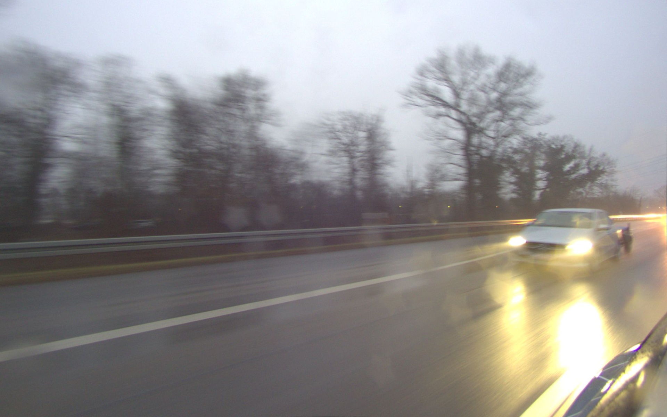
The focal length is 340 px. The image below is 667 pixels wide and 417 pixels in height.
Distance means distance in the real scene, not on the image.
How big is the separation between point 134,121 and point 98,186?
9.98 meters

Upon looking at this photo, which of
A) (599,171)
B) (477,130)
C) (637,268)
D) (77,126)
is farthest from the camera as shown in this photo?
(599,171)

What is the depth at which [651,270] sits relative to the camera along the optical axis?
8298mm

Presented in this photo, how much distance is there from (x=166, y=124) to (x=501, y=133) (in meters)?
40.7

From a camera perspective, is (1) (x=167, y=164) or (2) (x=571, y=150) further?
(2) (x=571, y=150)

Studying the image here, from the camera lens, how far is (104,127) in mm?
36389

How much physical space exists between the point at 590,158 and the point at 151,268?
75042 millimetres

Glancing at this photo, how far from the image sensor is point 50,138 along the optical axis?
152 feet

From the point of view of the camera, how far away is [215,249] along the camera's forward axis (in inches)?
728

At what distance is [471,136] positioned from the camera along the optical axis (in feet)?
147

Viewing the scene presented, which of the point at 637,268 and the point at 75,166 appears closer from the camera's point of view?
the point at 637,268

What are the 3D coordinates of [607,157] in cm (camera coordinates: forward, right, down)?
(6269, 5063, -822)

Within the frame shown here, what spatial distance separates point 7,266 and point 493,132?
158ft

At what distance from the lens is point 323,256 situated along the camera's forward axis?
1030 centimetres

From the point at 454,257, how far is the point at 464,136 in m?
39.6

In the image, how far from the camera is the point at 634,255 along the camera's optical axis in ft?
34.5

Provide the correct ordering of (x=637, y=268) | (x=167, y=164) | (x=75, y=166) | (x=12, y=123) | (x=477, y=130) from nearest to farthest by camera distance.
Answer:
1. (x=637, y=268)
2. (x=167, y=164)
3. (x=12, y=123)
4. (x=75, y=166)
5. (x=477, y=130)

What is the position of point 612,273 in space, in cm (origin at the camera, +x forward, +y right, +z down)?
(792, 652, 152)

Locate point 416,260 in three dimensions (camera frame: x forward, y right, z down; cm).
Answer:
(972, 247, 151)

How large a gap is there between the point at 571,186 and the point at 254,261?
250 ft

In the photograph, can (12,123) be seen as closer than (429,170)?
Yes

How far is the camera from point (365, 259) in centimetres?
969

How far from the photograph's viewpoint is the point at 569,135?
6867 centimetres
